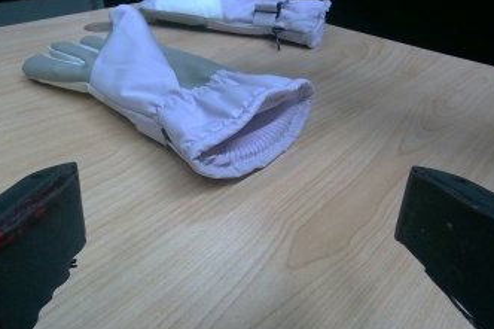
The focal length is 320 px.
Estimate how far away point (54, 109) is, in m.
0.255
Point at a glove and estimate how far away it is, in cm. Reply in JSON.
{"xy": [237, 12], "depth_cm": 39.0}
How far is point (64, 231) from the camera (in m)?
0.080
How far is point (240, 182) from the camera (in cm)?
19.3
